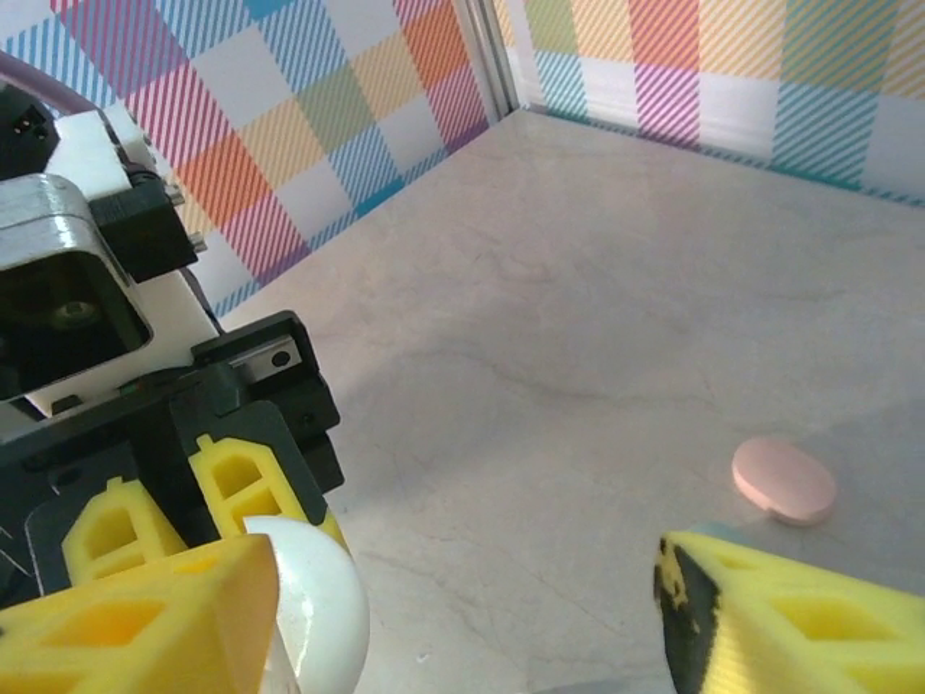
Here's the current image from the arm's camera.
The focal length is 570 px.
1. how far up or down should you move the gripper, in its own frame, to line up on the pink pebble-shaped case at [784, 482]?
down 15.3 centimetres
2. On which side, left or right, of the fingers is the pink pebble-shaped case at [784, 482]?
right
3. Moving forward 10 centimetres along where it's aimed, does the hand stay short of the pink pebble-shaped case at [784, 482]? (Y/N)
Y
